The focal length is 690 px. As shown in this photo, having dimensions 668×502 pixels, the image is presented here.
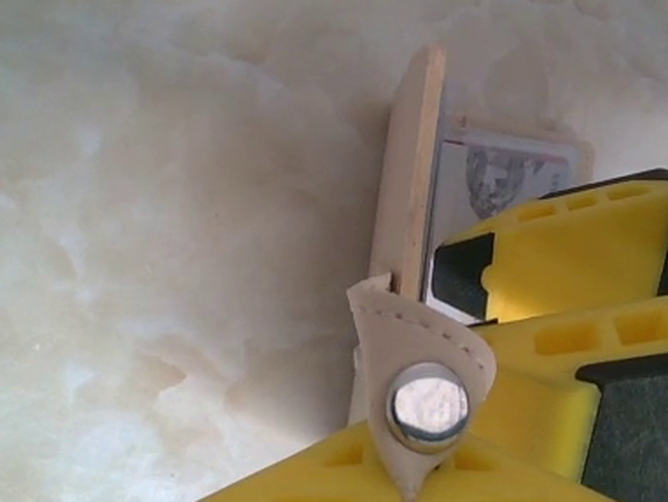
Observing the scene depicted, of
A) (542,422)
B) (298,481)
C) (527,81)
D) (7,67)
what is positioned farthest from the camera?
(527,81)

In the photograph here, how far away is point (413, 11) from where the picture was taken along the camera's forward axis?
19.2cm

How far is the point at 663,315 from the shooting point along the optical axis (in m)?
0.105

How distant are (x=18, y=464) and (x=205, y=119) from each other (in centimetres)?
8.5

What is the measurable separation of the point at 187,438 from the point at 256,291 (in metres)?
0.039

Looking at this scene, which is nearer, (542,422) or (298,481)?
(298,481)

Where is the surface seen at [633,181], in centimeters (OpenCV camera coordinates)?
(7.8, -1.8, 17.1)

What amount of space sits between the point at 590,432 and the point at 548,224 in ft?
0.248

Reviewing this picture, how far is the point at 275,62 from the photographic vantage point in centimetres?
17.3

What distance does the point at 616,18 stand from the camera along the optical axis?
0.238 meters

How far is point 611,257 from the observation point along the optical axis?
0.160 meters

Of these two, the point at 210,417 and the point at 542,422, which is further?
the point at 210,417

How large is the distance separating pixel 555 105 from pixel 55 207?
0.520ft

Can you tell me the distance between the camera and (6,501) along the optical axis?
0.155 m

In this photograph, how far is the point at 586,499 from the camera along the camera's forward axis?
0.228ft

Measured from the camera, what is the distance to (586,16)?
0.751 ft

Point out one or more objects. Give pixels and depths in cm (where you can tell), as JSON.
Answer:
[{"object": "holder", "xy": [413, 163]}, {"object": "printed card", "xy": [507, 170], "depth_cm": 21.3}]

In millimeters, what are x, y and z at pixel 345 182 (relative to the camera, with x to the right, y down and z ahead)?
(3, -19, 188)
